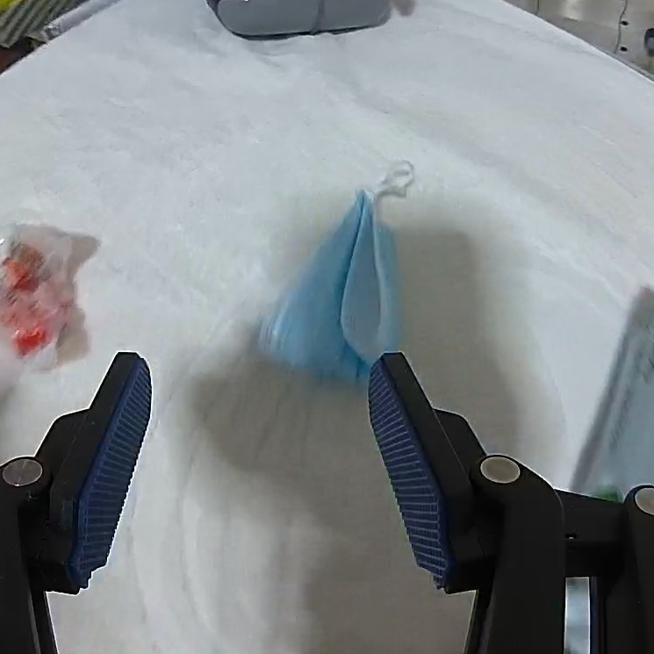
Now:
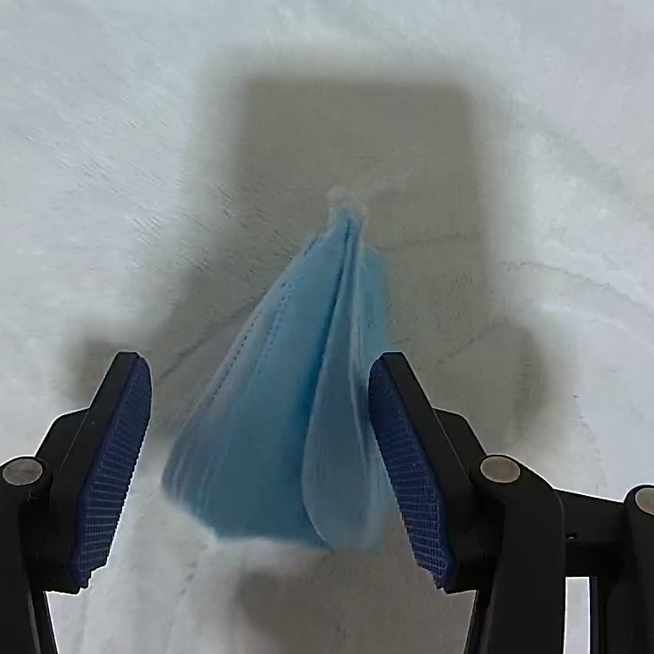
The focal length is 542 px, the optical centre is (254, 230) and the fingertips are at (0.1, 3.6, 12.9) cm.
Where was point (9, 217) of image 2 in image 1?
[159, 208]
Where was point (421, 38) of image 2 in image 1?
[419, 113]
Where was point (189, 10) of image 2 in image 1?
[270, 92]
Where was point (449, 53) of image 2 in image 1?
[439, 123]
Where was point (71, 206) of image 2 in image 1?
[201, 205]
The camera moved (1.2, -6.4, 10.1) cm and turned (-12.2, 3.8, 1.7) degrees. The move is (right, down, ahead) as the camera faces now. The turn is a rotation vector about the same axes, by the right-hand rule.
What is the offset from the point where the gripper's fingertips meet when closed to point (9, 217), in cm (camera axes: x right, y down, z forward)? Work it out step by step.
Same point in image 1: (159, 208)
Lens distortion: large, but it has little effect on this depth
Corrected for the turn = (159, 208) rotated by (12.2, -3.8, -1.7) degrees = (115, 92)
Disparity in y = 92 - 217 = -125 px
Pixels from centre = 92 - 230 = -138 px
Depth = (focal length * move down - pixels from centre * move ahead) / disparity = (542 * (-6.4) - (-138) * 10.1) / (-125) = (-3468.8 - (-1393.8)) / (-125) = -2075 / (-125) = 16.6 cm
Right of the camera: about -8.1 cm
Down from the camera: about -0.4 cm
Offset = (right, down, depth) - fingertips = (-8.1, -0.4, 16.6) - (0.1, 3.6, 12.9) = (-8.2, -4.0, 3.7) cm
Would the fingertips close on that exact spot? no
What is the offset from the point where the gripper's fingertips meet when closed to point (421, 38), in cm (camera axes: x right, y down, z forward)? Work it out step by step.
Same point in image 1: (419, 113)
Lens distortion: too large to triangulate
Estimated depth: about 20.1 cm
Right of the camera: about 6.7 cm
Down from the camera: about -7.8 cm
Offset = (right, down, depth) - fingertips = (6.7, -7.8, 20.1) - (0.1, 3.6, 12.9) = (6.6, -11.4, 7.2) cm
Would the fingertips close on that exact spot? no
